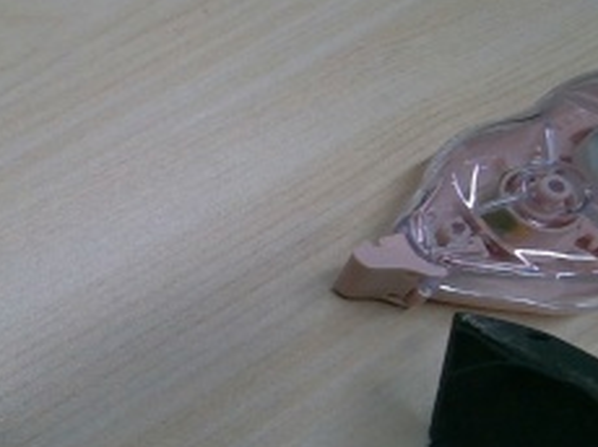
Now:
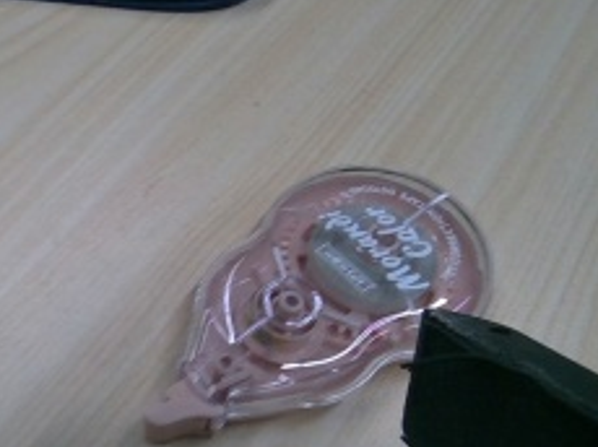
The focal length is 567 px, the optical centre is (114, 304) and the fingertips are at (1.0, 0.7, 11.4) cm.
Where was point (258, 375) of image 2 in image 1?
[488, 256]
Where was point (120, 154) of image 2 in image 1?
[367, 12]
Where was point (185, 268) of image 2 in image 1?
[415, 141]
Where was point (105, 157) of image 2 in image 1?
[349, 11]
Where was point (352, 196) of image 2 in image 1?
out of view
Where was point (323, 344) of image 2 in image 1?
[575, 249]
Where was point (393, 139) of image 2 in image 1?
out of view
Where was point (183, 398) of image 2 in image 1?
[399, 250]
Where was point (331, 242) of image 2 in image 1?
out of view
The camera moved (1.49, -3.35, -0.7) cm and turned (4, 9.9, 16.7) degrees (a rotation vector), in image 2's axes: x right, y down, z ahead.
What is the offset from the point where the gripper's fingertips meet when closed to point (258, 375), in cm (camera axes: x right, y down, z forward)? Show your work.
Same point in image 1: (488, 256)
Lens distortion: small
With the camera's turn undone = (488, 256) rotated by (-4, -9.9, -16.7) degrees = (339, 216)
Disparity in y = 216 - 375 = -159 px
Pixels from centre = 216 - 304 = -88 px
Depth = (focal length × move down - pixels from centre × move ahead) / disparity = (567 × (-3.35) - (-88) × (-0.7)) / (-159) = (-1899.45 - 61.6) / (-159) = -1961.05 / (-159) = 12.3 cm
Right of the camera = (x - centre x) × depth / focal length = (258 - 114) × 12.3 / 567 = 3.1 cm
Down from the camera = (y - centre y) × depth / focal length = (375 - 304) × 12.3 / 567 = 1.5 cm
From the fingertips = (right, down, depth) - fingertips = (3.1, 1.5, 12.3) - (1.0, 0.7, 11.4) = (2.1, 0.8, 0.9) cm
Between the fingers? maybe
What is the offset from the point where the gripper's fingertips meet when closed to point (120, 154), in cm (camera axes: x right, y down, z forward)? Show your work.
Same point in image 1: (367, 12)
Lens distortion: small
With the camera's turn undone = (367, 12) rotated by (-4, -9.9, -16.7) degrees = (172, 30)
Disparity in y = 30 - 154 = -124 px
Pixels from centre = 30 - 304 = -274 px
Depth = (focal length × move down - pixels from centre × move ahead) / disparity = (567 × (-3.35) - (-274) × (-0.7)) / (-124) = (-1899.45 - 191.8) / (-124) = -2091.25 / (-124) = 16.9 cm
Right of the camera = (x - centre x) × depth / focal length = (120 - 114) × 16.9 / 567 = 0.2 cm
Down from the camera = (y - centre y) × depth / focal length = (154 - 304) × 16.9 / 567 = -4.5 cm
From the fingertips = (right, down, depth) - fingertips = (0.2, -4.5, 16.9) - (1.0, 0.7, 11.4) = (-0.8, -5.2, 5.5) cm
Between the fingers? no
